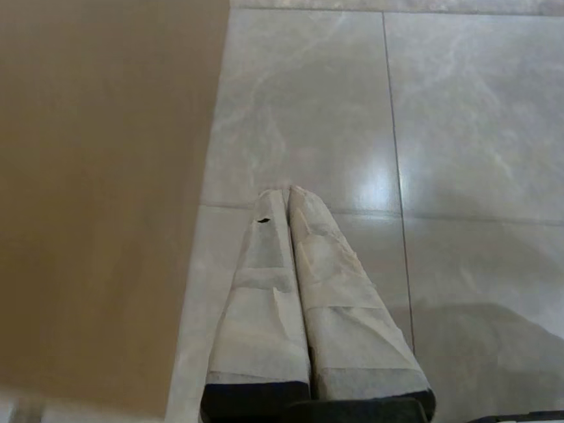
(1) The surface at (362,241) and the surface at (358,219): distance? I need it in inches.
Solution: 1.8 in
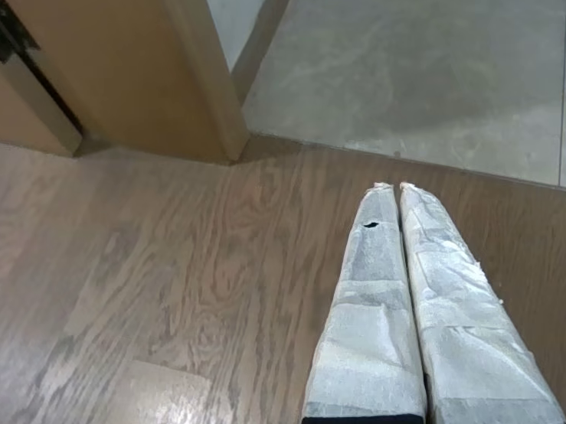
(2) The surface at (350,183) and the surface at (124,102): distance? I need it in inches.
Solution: 15.1 in
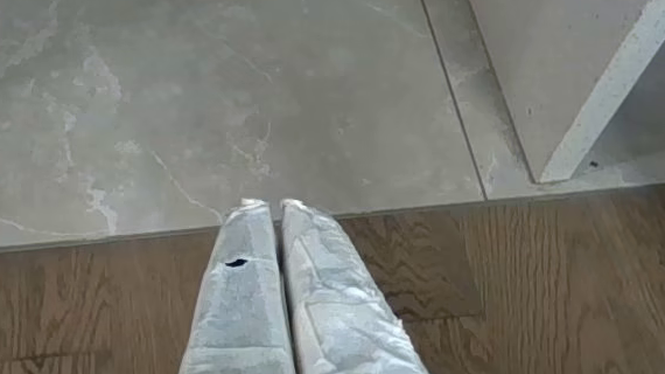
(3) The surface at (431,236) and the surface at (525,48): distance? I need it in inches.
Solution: 9.3 in
